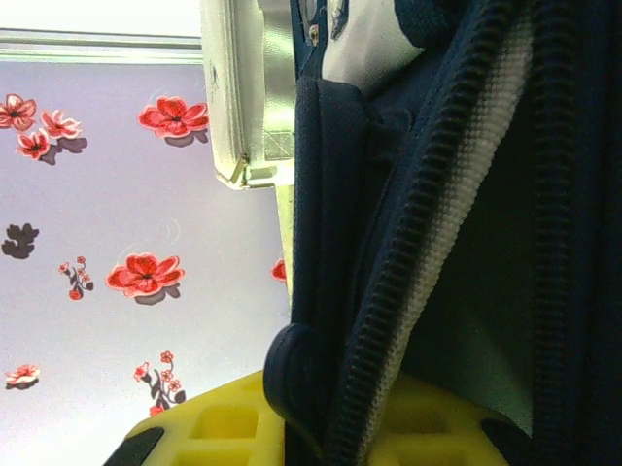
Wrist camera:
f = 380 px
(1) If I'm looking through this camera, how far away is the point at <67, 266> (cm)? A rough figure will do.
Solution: 60 cm
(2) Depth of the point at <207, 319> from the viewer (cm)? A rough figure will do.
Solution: 66 cm
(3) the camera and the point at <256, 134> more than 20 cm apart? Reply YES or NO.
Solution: YES
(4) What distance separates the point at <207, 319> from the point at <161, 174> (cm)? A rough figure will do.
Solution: 26 cm
